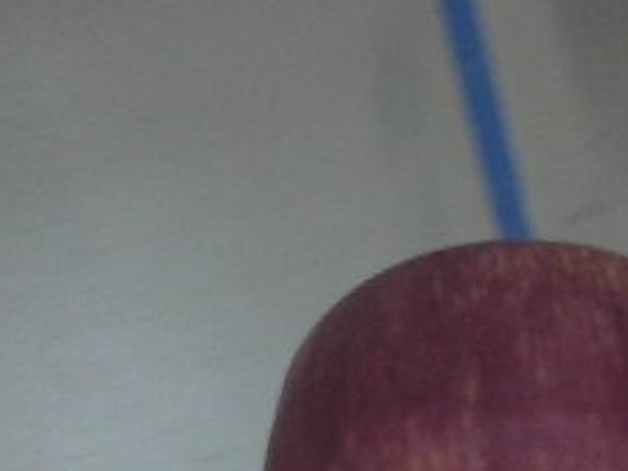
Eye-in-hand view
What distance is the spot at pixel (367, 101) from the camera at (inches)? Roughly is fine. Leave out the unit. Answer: 11
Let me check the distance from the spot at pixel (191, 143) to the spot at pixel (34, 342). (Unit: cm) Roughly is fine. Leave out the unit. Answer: 7
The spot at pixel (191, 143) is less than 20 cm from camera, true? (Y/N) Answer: N
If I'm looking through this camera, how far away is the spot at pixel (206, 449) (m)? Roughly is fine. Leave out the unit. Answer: 0.31
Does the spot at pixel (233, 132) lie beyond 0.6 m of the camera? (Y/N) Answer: N
